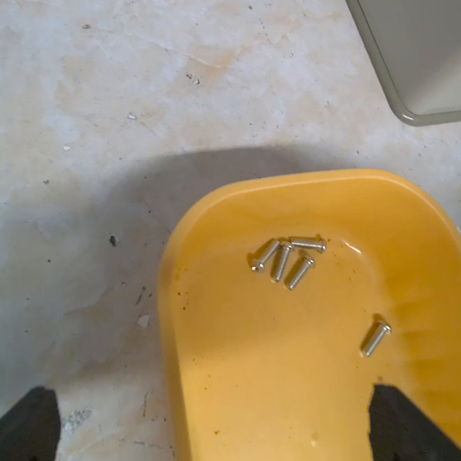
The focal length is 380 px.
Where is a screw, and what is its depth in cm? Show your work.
Position in the image: (286, 246)
Edge pixels: (275, 281), (288, 242)
Size in pixels = √((288 − 275)² + (281 − 242)²) = 41 px
Actual size ≈ 2.4 cm
Distance from the camera = focal length × actual size / size in pixels = 380 × 2.4 / 41 = 22.2 cm
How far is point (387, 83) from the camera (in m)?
0.317
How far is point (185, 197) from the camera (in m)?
0.240
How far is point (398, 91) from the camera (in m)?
0.315
